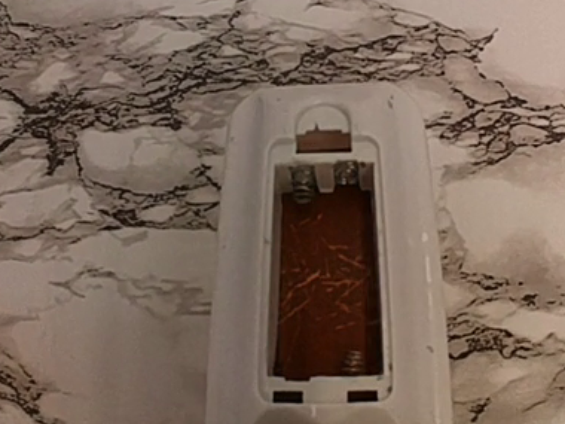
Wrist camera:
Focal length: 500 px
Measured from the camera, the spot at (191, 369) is 12 cm away.
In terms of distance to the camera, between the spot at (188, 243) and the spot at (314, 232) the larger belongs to the spot at (188, 243).
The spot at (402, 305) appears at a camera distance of 9 cm.
